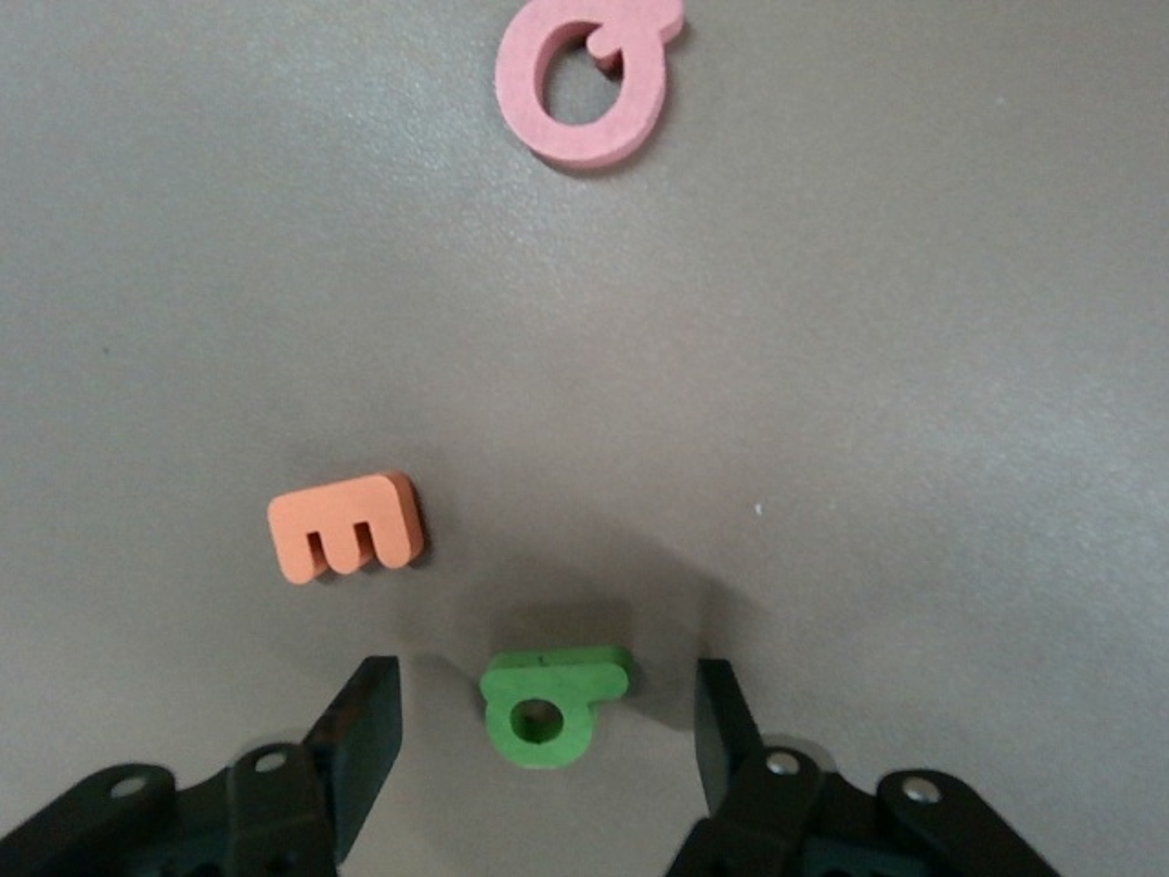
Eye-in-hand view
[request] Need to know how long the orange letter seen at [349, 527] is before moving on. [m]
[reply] 0.034 metres
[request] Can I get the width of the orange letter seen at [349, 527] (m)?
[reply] 0.020 metres
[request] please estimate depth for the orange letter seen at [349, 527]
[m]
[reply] 0.154 metres
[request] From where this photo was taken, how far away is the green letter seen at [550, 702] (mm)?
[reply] 153 millimetres
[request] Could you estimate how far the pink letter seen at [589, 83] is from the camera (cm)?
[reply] 14.1 centimetres
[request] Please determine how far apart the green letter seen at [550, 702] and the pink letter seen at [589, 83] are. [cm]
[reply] 12.9 centimetres
